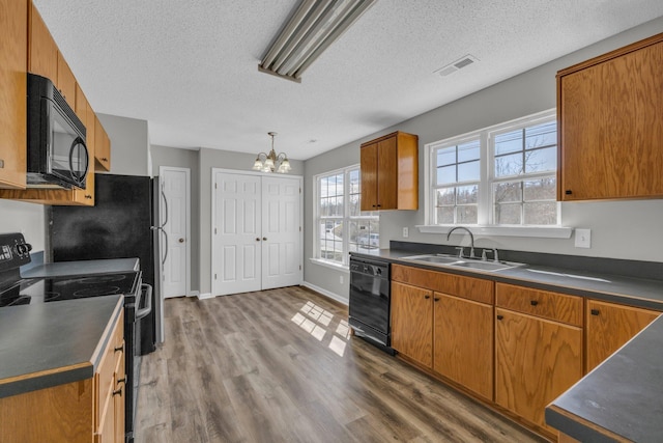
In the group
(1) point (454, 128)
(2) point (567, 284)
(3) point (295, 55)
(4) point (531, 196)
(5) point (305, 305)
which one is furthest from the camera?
(5) point (305, 305)

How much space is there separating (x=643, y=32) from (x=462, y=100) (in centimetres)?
124

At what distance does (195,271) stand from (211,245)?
0.55 m

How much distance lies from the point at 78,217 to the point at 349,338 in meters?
2.81

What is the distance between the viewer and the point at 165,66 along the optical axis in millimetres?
2287

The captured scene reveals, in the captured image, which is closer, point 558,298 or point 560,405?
point 560,405

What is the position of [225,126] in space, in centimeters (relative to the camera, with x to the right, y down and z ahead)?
(-132, -118, 370)

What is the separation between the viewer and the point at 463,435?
5.89ft

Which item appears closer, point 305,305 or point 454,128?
point 454,128

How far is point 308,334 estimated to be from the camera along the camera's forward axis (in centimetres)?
332

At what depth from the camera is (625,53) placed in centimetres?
161

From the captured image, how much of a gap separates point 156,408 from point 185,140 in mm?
3497

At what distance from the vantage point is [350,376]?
247 centimetres

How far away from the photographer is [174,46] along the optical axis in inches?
79.7

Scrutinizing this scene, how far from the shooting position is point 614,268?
6.31ft

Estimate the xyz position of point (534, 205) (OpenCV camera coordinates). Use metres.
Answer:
(1.63, -0.13, 2.41)

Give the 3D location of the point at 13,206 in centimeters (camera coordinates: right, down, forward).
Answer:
(-205, -9, 193)

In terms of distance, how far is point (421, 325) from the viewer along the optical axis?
8.26ft

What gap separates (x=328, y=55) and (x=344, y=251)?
3.09m

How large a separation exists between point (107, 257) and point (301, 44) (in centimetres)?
250

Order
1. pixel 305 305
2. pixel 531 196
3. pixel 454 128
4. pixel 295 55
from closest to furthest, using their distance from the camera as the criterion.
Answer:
pixel 295 55
pixel 531 196
pixel 454 128
pixel 305 305

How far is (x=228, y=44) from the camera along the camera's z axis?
2.00 metres
